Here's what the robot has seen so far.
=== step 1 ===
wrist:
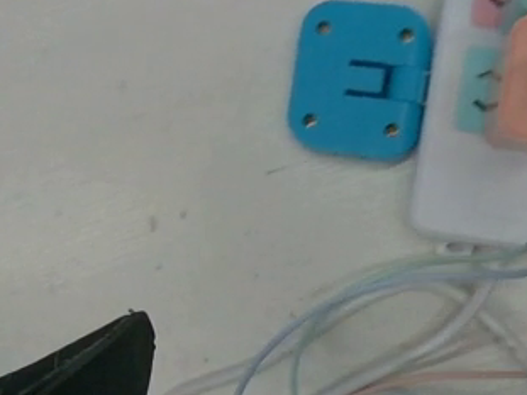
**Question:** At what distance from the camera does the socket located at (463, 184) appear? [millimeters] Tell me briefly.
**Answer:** Roughly 277 millimeters from the viewpoint.

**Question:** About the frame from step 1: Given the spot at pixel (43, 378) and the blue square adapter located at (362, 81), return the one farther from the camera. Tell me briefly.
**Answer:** That's the blue square adapter located at (362, 81).

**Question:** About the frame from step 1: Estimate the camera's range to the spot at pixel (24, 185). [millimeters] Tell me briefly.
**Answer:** 331 millimeters from the camera.

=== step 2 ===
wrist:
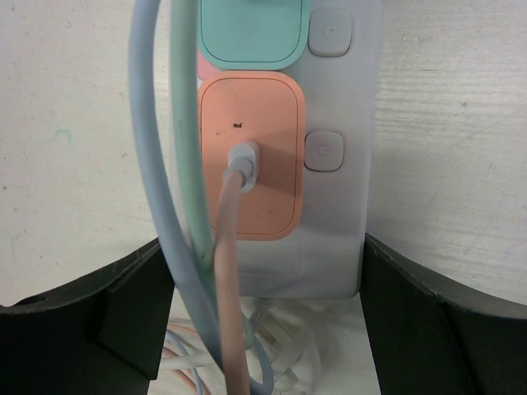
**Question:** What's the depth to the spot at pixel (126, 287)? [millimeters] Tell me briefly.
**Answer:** 93 millimeters.

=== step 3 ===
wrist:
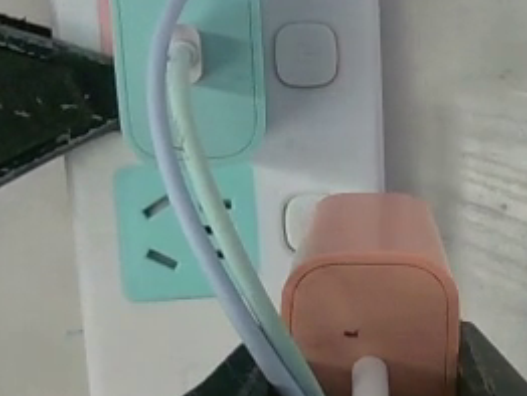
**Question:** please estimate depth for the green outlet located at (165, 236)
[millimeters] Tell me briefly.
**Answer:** Somewhere near 200 millimeters.

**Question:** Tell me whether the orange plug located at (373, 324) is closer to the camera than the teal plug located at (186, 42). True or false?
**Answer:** True

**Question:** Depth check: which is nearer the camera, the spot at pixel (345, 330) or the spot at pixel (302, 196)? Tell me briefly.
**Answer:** The spot at pixel (345, 330) is the nearer one.

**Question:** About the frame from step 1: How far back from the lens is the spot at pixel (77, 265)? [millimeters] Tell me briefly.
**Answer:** Approximately 325 millimeters.

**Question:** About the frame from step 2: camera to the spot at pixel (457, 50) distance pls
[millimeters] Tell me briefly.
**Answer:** Maybe 130 millimeters.

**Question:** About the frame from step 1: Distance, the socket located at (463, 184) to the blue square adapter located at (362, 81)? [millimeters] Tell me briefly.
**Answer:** Straight line: 61 millimeters.

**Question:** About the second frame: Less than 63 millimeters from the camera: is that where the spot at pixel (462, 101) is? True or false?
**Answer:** False

